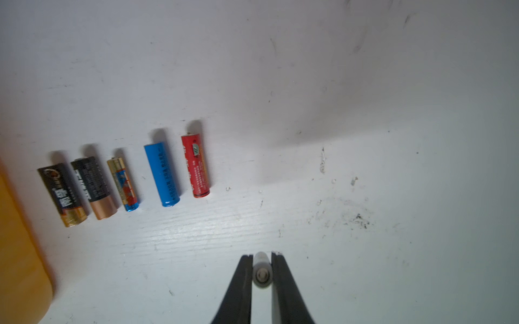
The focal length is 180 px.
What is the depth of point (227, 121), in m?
0.142
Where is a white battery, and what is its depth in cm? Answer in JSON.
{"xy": [262, 273], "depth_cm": 8.1}
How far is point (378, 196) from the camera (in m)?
0.160
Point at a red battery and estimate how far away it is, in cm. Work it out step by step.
Position in the image: (196, 165)
Edges: (190, 134), (203, 197)
Size in pixels = √((203 − 190)² + (197 − 134)²) = 64 px
Actual size ≈ 4.6 cm
Distance from the camera = focal length × actual size ÷ size in pixels = 180 × 4.6 ÷ 64 = 12.9 cm
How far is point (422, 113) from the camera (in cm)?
14.3
